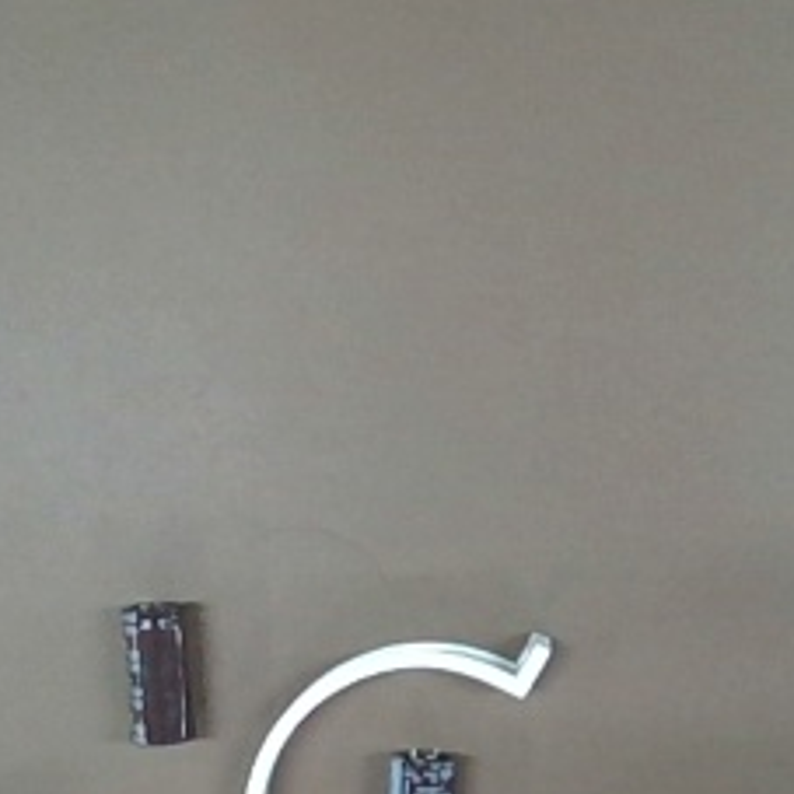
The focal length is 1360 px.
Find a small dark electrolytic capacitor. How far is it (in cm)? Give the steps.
Pixel: (159, 631)
Opposite edges: (156, 602), (161, 742)
Size in pixels = √((161 − 156)² + (742 − 602)²) = 140 px
True size ≈ 6.1 cm
Depth = focal length × true size ÷ size in pixels = 1360 × 6.1 ÷ 140 = 59.3 cm
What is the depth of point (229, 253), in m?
0.61
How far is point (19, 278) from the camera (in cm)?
60.8
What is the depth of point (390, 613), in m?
0.62
